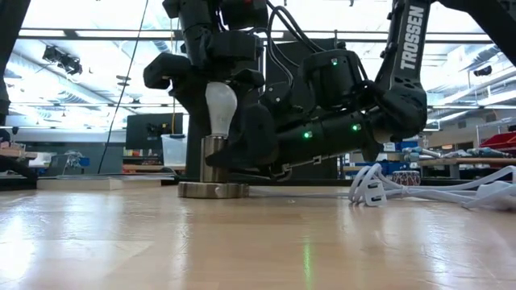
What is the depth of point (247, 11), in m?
0.385
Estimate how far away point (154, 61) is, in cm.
32.0
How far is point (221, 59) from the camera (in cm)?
37.6
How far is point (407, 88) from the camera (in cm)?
32.7
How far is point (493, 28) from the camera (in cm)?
38.0
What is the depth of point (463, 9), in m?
0.394
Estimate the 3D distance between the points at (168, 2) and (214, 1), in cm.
6.9
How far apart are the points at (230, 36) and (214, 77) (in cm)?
7.9
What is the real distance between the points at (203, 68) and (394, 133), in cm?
26.5
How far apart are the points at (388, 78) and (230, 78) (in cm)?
22.7
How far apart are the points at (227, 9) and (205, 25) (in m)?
0.040
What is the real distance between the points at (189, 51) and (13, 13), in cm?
27.7
